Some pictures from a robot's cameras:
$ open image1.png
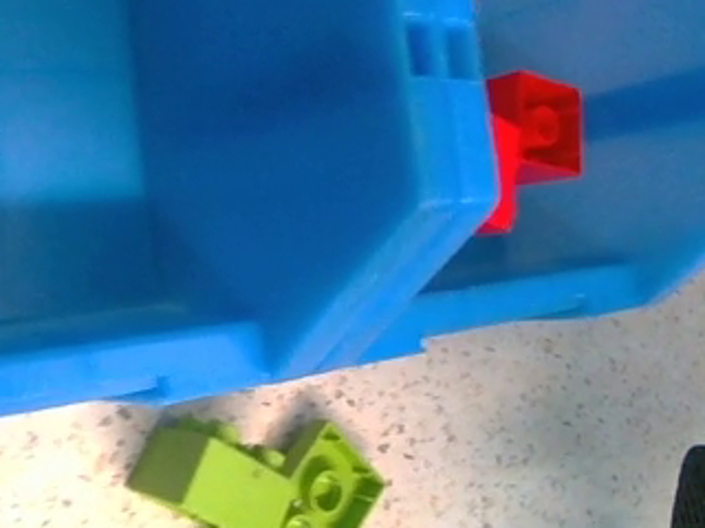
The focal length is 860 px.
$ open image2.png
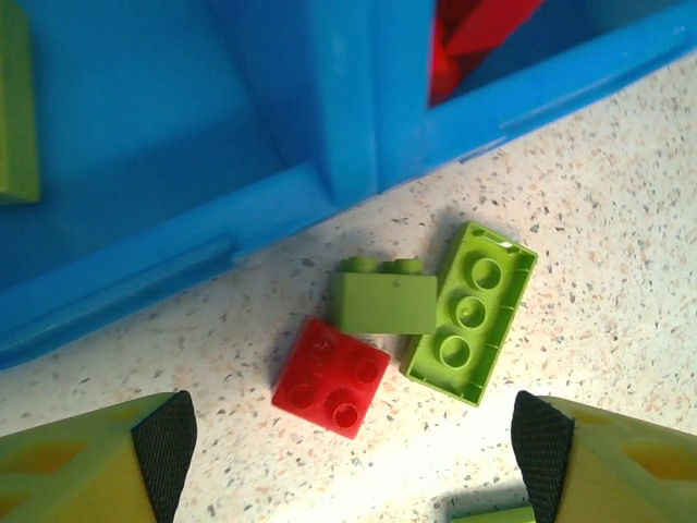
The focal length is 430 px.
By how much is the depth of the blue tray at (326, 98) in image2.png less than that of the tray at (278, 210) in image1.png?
11.9 centimetres
